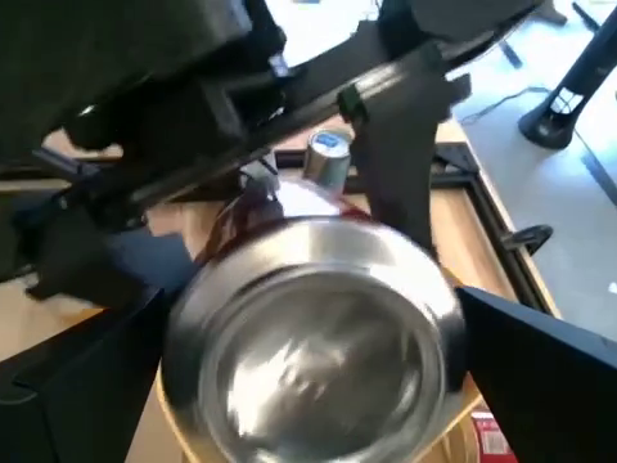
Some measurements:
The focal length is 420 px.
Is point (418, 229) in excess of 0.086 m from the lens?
yep
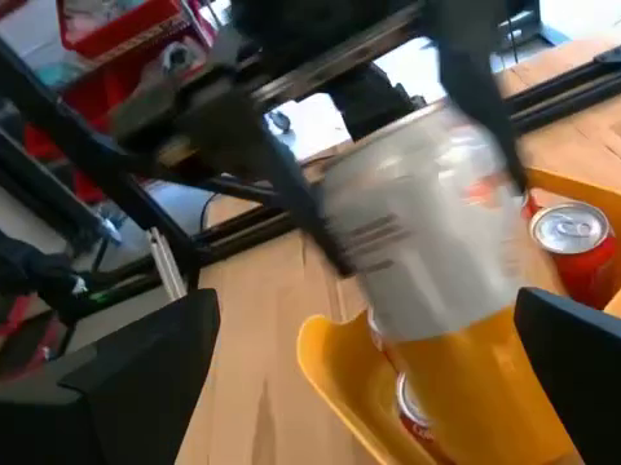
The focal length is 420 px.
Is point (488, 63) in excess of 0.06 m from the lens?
yep
